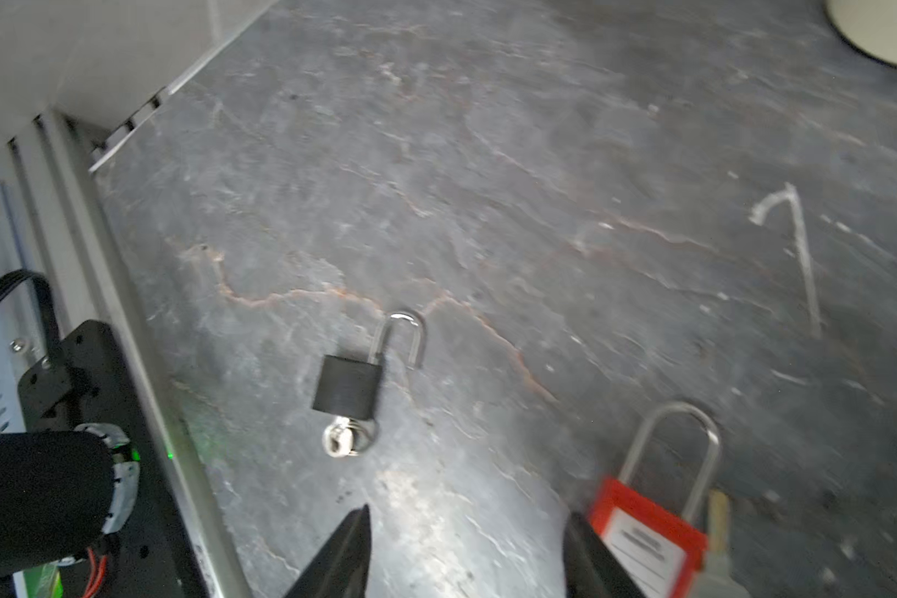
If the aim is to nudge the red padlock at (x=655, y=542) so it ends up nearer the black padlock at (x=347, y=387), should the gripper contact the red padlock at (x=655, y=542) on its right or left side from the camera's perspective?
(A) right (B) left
(A)
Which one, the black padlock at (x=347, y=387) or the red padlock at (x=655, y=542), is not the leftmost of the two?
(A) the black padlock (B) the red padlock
(B)
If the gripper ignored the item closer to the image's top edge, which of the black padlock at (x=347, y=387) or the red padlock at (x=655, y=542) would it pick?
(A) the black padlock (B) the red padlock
(B)
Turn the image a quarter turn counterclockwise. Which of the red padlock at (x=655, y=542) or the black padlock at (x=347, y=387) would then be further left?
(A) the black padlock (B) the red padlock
(A)
